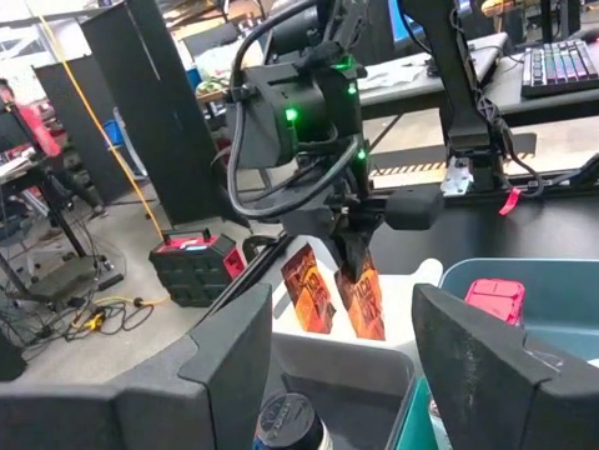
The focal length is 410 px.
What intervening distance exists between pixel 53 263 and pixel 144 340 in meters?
1.977

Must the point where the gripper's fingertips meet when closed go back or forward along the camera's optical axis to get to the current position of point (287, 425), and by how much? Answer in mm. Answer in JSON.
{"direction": "forward", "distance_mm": 175}

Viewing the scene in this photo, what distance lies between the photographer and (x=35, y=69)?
14.426ft

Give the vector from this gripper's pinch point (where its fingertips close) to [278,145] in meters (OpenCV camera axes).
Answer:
(-0.027, -0.079, 0.195)

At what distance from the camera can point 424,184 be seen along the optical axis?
0.820 meters

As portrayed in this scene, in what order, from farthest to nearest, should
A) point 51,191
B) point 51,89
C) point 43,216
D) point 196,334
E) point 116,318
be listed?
point 51,89 → point 43,216 → point 51,191 → point 116,318 → point 196,334

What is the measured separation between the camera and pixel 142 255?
3.398 m

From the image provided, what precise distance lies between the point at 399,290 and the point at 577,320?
184 millimetres

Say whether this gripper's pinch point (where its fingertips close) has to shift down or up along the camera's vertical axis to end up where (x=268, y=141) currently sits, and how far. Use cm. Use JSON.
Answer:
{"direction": "up", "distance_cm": 8.3}

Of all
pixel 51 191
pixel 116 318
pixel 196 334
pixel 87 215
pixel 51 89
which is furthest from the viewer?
pixel 87 215

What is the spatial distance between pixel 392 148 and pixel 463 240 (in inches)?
121.45

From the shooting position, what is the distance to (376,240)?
27.71 inches

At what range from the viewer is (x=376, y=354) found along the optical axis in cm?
38.0

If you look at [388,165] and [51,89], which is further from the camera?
[51,89]

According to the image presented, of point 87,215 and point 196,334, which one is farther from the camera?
point 87,215

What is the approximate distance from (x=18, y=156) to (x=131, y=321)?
1.473m

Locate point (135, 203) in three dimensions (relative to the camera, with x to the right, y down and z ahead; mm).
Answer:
(-1980, -264, 4906)

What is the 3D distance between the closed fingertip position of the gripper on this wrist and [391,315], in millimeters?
413

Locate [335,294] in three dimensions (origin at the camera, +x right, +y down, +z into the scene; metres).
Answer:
(0.048, 0.094, 0.547)

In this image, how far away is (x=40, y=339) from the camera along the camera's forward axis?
8.716ft

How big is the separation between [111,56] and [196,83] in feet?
2.082

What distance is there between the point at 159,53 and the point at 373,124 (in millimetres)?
2194

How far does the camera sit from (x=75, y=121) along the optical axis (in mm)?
4664

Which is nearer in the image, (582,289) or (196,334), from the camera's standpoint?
(196,334)

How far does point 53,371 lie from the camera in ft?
7.483

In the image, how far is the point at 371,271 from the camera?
17.85 inches

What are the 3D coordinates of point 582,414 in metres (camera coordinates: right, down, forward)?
(0.035, 0.023, 0.048)
